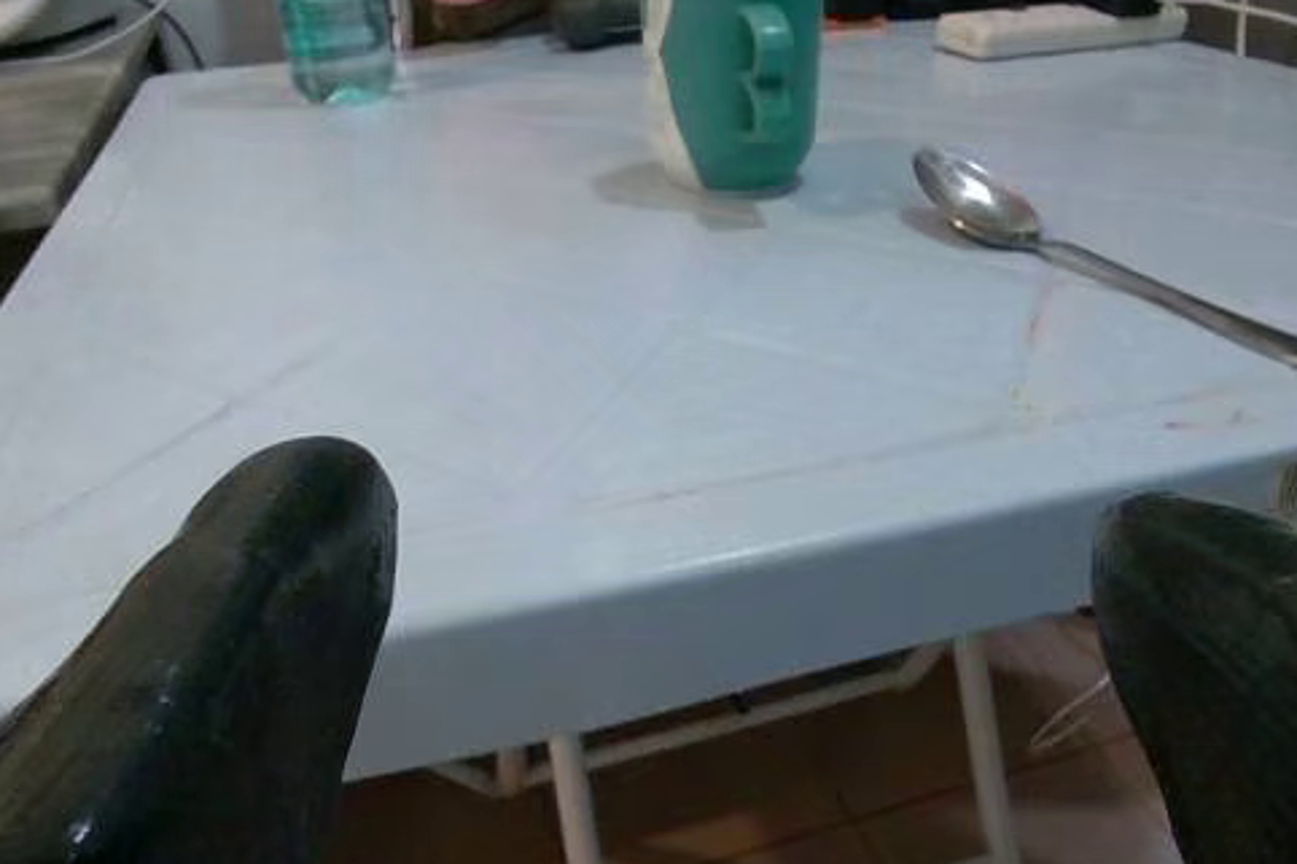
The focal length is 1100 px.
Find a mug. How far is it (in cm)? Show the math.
Position in the image: (733, 20)
Edges: (650, 73), (817, 76)
Size in pixels = sqrt((817 - 650)**2 + (76 - 73)**2) = 167 px
Real size ~ 7.1 cm
Depth = focal length * real size / size in pixels = 1100 * 7.1 / 167 = 46.8 cm
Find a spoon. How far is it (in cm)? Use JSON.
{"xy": [972, 200], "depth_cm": 42.8}
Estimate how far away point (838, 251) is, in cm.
43.4
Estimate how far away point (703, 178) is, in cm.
48.1
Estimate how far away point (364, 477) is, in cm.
9.7
